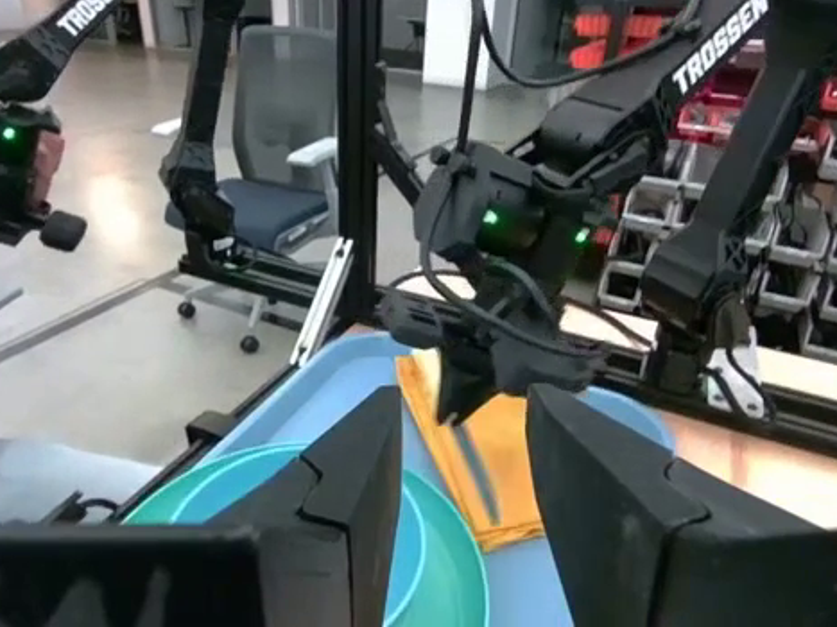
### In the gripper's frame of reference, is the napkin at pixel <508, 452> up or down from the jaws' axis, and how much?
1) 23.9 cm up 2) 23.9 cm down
2) 23.9 cm down

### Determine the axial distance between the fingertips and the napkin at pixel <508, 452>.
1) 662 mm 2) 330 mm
2) 330 mm

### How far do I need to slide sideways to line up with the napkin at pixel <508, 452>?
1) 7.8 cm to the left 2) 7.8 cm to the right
2) 7.8 cm to the right

